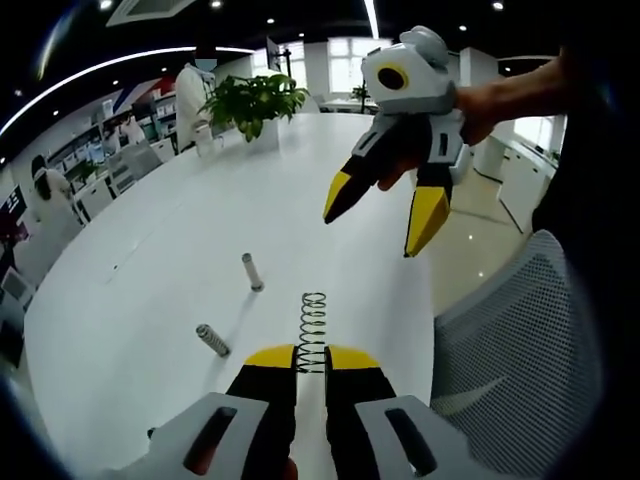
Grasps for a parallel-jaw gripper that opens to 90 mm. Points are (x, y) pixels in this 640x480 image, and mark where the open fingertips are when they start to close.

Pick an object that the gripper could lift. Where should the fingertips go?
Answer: [[203, 351], [227, 334]]

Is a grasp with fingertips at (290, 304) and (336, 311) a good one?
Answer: Yes

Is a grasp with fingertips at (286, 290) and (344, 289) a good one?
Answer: No

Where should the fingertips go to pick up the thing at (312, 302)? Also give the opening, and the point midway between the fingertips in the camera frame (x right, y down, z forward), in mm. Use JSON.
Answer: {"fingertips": [[292, 315], [335, 315]], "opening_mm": 50, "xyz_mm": [-1, 76, 235]}

